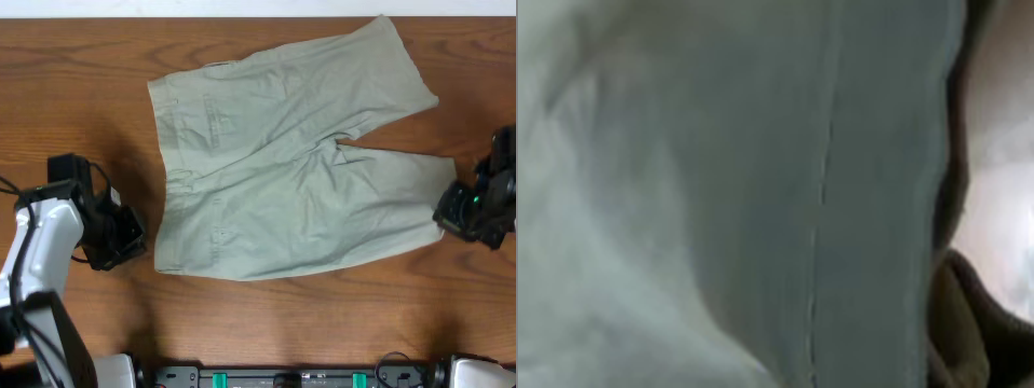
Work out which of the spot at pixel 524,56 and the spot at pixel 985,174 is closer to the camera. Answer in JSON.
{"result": "spot at pixel 985,174"}
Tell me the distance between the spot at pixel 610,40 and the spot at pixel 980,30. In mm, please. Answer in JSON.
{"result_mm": 96}
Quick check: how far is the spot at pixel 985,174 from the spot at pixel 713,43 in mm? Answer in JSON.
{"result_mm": 75}
